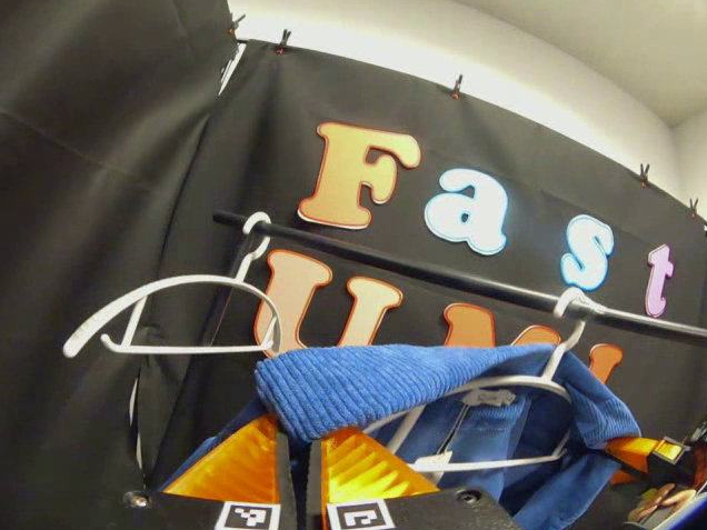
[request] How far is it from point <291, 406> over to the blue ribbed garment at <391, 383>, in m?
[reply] 0.046
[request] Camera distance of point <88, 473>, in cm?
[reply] 56.9
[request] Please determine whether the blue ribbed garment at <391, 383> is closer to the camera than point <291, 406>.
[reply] No.
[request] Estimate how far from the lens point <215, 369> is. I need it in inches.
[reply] 32.2
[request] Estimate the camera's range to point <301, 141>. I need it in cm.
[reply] 85.1
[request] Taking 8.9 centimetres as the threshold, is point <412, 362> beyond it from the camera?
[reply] Yes.
